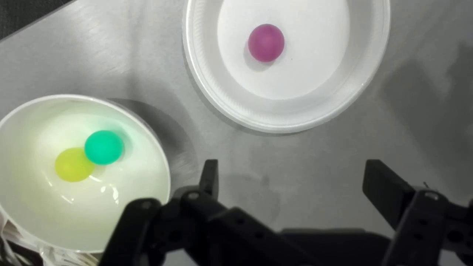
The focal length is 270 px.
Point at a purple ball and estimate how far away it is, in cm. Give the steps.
Location: (266, 43)
Edge pixels: (252, 56), (279, 29)
Size in the image = sqrt((279 - 252)**2 + (56 - 29)**2) = 38 px
Physical size ~ 3.8 cm
Distance from the camera = focal length * physical size / size in the image = 270 * 3.8 / 38 = 27.0 cm
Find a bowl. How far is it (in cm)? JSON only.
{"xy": [37, 125], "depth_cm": 28.4}
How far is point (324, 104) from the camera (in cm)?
32.5
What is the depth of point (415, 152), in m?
0.38
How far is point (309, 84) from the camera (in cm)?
32.9
